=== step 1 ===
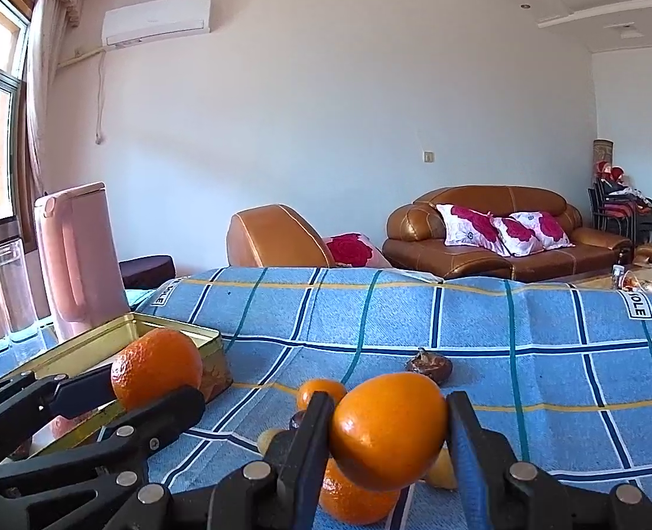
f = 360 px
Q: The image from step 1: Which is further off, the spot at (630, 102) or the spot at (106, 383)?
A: the spot at (630, 102)
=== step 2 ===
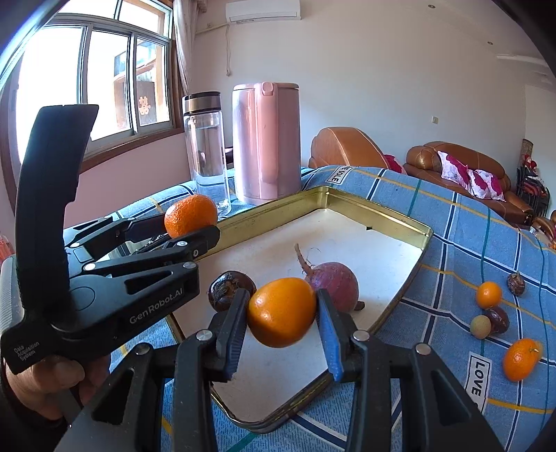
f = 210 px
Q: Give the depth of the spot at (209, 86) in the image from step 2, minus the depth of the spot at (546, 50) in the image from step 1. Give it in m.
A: -1.06 metres
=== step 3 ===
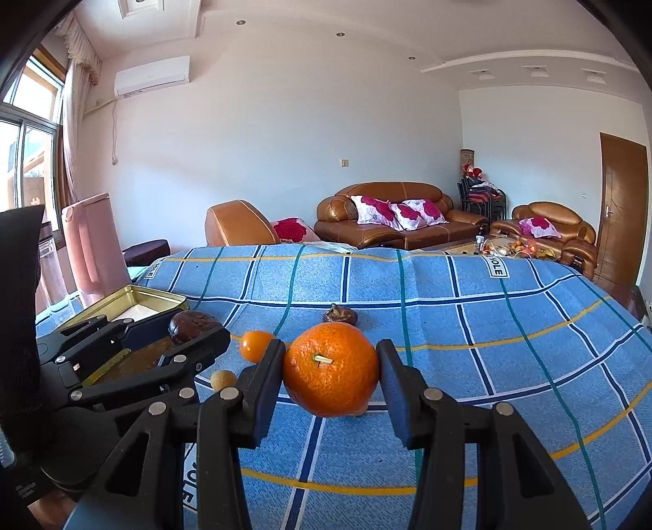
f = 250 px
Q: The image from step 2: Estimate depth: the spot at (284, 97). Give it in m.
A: 0.29 metres
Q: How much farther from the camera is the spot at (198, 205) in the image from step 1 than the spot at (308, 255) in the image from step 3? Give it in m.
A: 2.06 metres
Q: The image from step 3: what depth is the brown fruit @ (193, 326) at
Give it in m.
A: 0.14 metres
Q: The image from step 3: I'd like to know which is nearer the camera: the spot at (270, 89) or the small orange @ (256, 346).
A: the small orange @ (256, 346)
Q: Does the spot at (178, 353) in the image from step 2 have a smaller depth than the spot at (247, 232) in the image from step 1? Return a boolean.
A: true
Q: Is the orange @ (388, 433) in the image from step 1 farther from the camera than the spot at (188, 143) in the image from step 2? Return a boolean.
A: false
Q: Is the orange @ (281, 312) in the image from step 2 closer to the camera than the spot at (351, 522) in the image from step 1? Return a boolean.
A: true
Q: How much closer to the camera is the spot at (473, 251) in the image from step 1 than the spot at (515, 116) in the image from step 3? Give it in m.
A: 0.32 metres
